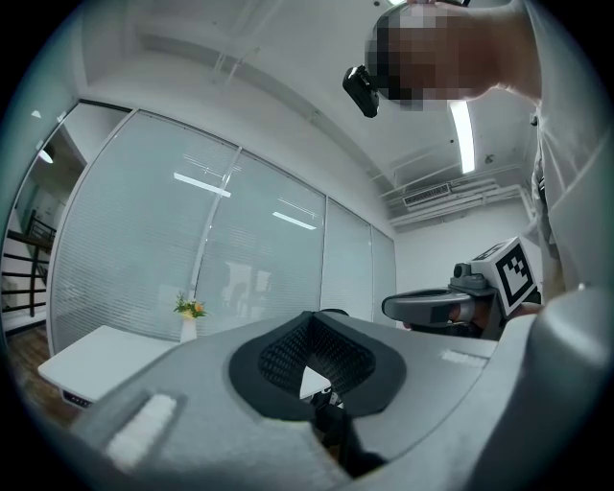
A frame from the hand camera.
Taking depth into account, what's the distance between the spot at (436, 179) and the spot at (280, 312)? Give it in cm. Around 372 cm.
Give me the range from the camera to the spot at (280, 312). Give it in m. Around 1.13 m.
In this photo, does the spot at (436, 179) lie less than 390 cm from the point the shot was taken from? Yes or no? Yes.
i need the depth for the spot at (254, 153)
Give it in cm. Around 123 cm.
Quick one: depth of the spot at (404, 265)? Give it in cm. Around 288 cm.
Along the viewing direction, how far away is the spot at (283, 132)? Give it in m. Around 1.54 m.
